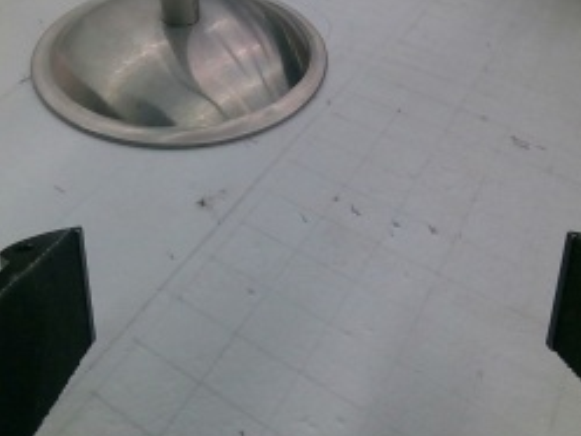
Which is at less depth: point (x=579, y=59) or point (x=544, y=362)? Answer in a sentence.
Point (x=544, y=362) is nearer.
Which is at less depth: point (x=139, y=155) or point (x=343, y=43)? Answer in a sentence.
Point (x=139, y=155) is nearer.
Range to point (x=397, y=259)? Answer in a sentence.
Its depth is about 191 mm.
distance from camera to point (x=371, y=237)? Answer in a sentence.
It's 196 mm away.
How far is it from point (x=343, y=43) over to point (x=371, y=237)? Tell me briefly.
Best guess: 143 mm.
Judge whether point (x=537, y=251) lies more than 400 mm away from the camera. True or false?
False.
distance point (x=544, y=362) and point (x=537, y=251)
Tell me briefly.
Straight line: 48 mm.
